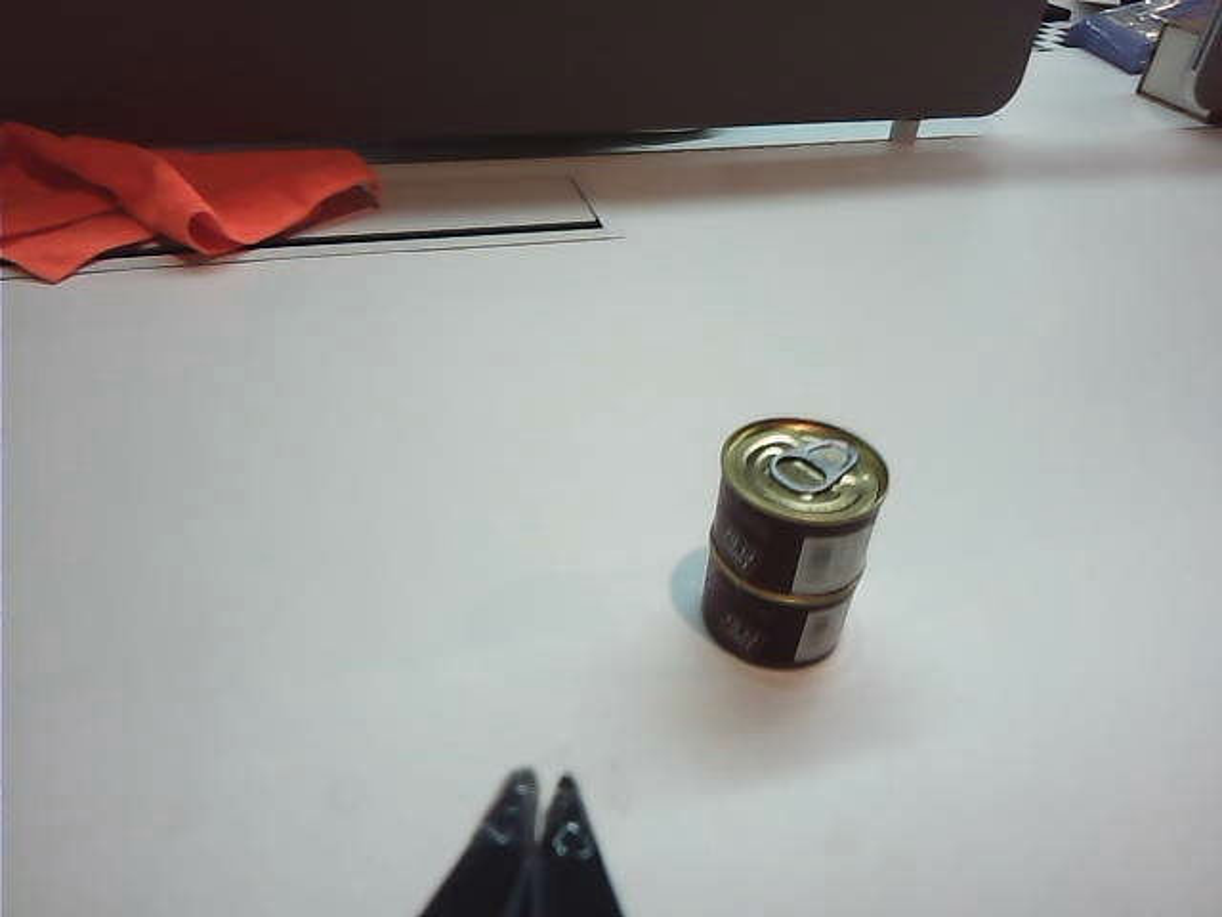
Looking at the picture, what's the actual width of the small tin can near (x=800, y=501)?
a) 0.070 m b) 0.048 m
b)
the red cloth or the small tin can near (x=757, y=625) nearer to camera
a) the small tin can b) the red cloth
a)
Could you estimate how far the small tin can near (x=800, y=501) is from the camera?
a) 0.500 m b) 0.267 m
b)
